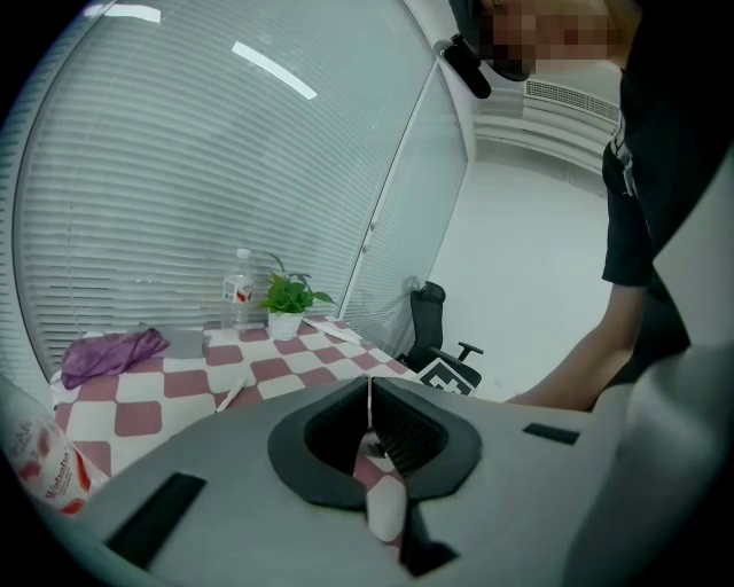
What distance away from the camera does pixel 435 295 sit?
1.579 m

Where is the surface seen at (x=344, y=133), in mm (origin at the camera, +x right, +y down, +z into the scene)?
(-81, -547, 470)

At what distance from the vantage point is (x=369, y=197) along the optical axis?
2.263 feet

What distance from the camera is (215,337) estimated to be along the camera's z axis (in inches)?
13.61

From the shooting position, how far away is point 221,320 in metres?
0.361

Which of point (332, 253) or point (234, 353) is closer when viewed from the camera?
point (234, 353)

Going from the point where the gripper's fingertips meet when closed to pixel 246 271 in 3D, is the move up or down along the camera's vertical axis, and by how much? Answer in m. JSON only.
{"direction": "up", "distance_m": 0.102}

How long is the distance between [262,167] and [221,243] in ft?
0.738

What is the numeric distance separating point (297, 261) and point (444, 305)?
5.055ft

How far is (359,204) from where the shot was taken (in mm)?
665

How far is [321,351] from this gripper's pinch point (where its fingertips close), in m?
0.417

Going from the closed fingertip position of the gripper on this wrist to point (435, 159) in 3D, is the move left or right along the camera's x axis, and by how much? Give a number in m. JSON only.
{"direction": "right", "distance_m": 0.456}

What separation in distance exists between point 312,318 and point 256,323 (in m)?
0.225

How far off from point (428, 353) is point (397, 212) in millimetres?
1066

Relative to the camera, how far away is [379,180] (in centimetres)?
68.6

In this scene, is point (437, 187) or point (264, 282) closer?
point (264, 282)

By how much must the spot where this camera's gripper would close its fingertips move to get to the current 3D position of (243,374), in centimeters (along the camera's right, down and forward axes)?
(-26.8, 11.9, 18.5)

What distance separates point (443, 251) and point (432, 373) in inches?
68.93

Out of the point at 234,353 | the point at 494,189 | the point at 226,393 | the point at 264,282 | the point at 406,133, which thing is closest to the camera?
the point at 226,393

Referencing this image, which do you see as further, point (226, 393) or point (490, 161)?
point (490, 161)

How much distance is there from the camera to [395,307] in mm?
1378

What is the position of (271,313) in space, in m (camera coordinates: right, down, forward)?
(-0.260, 0.059, 0.427)

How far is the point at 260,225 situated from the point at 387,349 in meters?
1.495

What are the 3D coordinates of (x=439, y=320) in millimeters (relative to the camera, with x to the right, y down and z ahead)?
(717, 288, 1645)

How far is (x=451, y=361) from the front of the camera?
3.387ft

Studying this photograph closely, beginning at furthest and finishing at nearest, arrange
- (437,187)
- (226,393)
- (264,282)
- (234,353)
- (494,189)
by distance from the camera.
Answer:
(494,189), (437,187), (264,282), (234,353), (226,393)

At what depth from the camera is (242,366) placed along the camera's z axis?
12.28 inches
